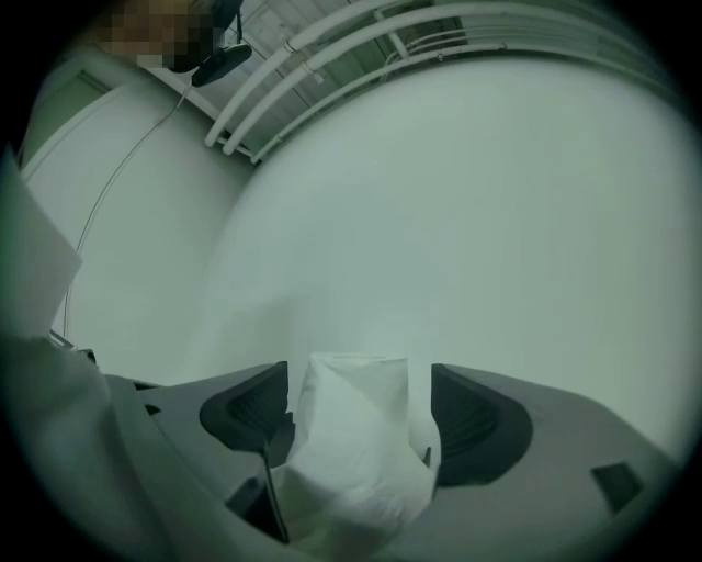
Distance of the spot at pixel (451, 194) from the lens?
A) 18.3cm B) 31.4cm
A
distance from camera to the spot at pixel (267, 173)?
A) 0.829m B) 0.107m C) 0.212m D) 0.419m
A
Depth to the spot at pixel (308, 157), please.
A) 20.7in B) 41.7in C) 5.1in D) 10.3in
A
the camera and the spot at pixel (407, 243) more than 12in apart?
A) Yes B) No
B
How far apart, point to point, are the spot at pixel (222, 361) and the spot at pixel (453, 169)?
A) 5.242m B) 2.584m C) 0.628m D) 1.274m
C
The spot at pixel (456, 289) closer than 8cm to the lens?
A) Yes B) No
B
